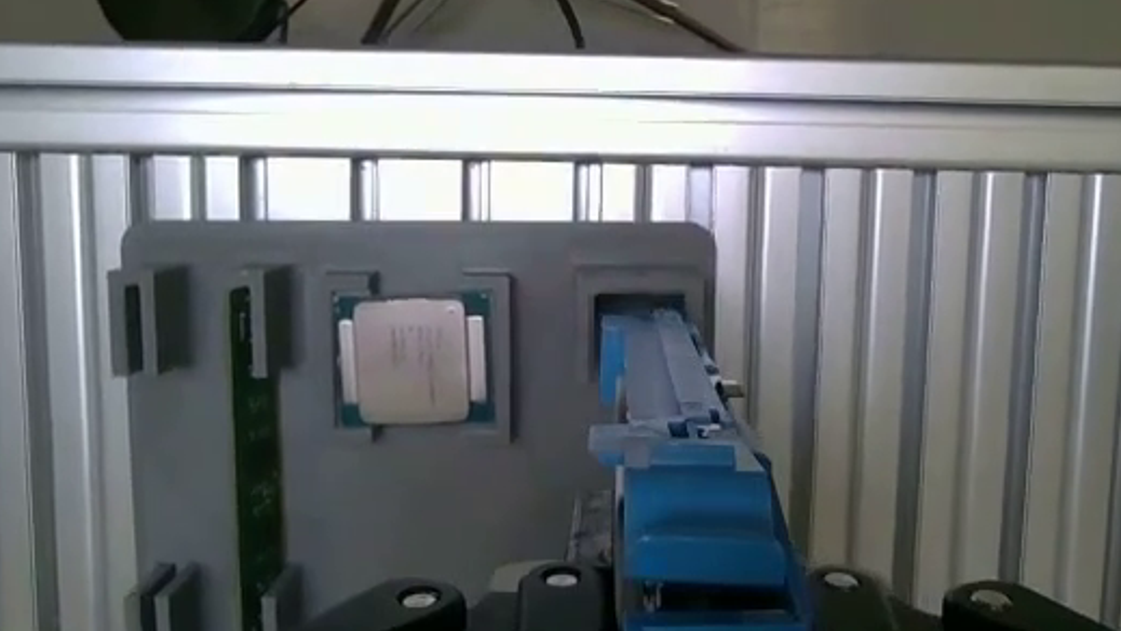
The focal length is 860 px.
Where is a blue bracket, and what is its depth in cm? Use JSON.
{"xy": [711, 575], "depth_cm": 10.6}
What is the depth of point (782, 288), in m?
0.30
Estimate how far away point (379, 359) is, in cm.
28.4
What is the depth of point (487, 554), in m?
0.30
